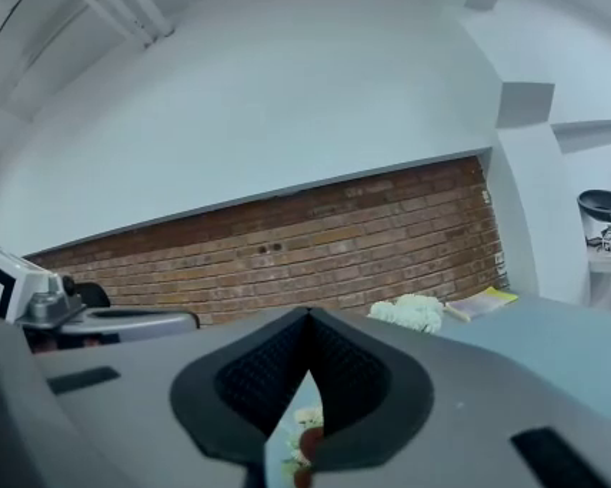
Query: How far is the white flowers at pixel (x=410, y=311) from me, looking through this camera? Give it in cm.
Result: 37.1 cm
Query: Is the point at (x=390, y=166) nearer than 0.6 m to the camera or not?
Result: No
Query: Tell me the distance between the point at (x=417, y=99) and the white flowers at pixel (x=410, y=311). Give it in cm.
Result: 91.4 cm
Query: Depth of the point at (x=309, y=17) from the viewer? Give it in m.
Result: 0.817 m
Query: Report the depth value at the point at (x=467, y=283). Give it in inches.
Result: 34.3 in
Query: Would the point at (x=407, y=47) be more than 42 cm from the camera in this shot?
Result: Yes
